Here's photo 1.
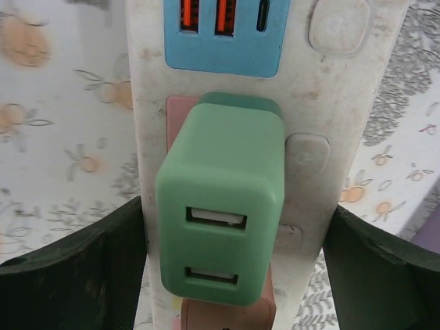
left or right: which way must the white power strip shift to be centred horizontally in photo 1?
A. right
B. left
B.
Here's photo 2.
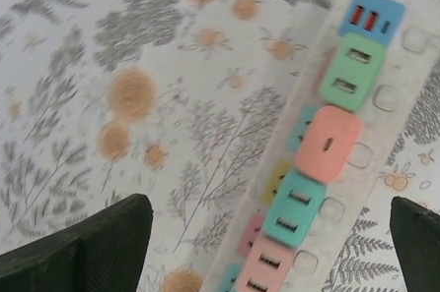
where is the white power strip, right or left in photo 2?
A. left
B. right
B.
